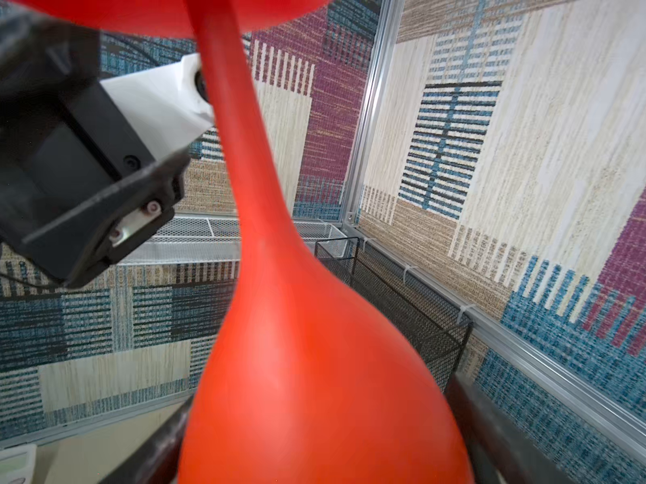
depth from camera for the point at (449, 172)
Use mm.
490 mm
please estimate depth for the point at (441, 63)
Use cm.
49.8 cm
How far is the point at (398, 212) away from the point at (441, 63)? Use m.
0.281 m
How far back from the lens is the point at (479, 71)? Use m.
0.435 m
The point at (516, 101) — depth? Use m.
0.388 m
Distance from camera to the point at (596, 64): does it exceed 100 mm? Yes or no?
Yes
